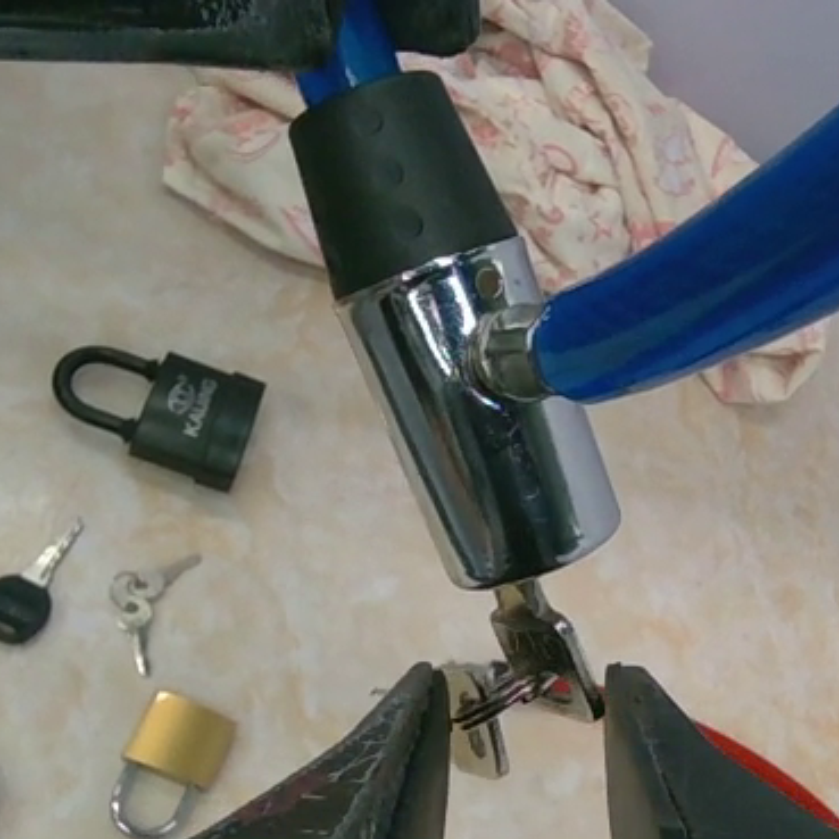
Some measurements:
Prompt: The smaller brass padlock seen at (180,744): how long? Give it in inches. Reply in plain English.
Response: The estimate for the length of the smaller brass padlock seen at (180,744) is 2.3in.

Prompt: The little black padlock seen at (187,433): how long? Give it in inches. Reply in plain English.
Response: The estimate for the length of the little black padlock seen at (187,433) is 3.4in.

Prompt: how wide would u say the little black padlock seen at (187,433) is
Give it in inches. Reply in plain English.
Response: The breadth of the little black padlock seen at (187,433) is about 2.0in.

Prompt: What's the minimum gripper opening that fits around the smaller brass padlock seen at (180,744)? Give it in inches. Reply in plain English.
Response: A gripper closing on the smaller brass padlock seen at (180,744) needs an opening of about 1.4in.

Prompt: Depth to the little black padlock seen at (187,433), please. Give it in inches. Reply in plain English.
Response: From the viewpoint of this photo, the little black padlock seen at (187,433) is 17.5in away.

Prompt: Is it the pink cloth seen at (610,160) or the smaller brass padlock seen at (180,744) that's farther from the camera? Reply in plain English.
Response: Between the smaller brass padlock seen at (180,744) and the pink cloth seen at (610,160), the one that lies farther from the camera is the pink cloth.

